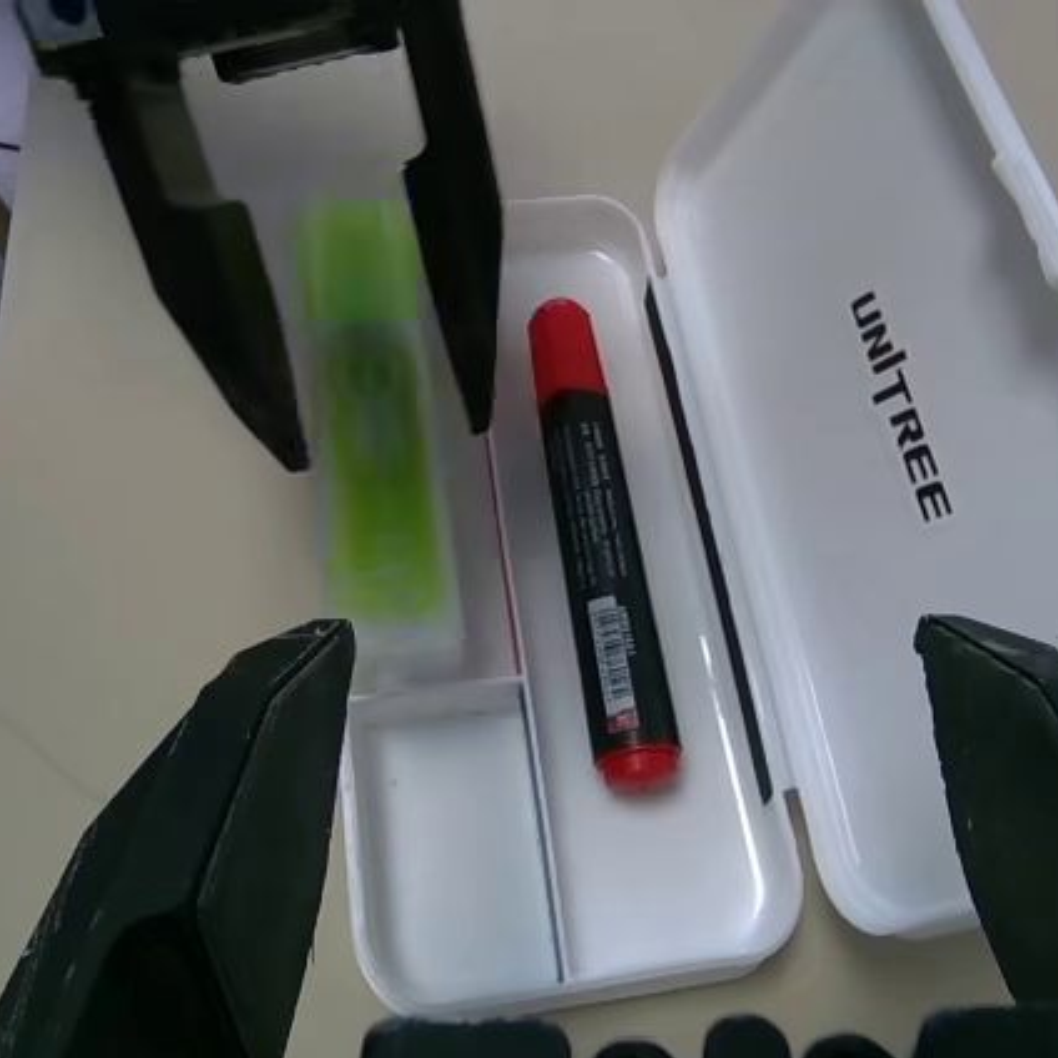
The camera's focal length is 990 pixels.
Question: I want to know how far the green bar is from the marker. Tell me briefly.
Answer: Approximately 5.1 cm.

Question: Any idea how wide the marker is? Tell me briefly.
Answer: Roughly 1.7 cm.

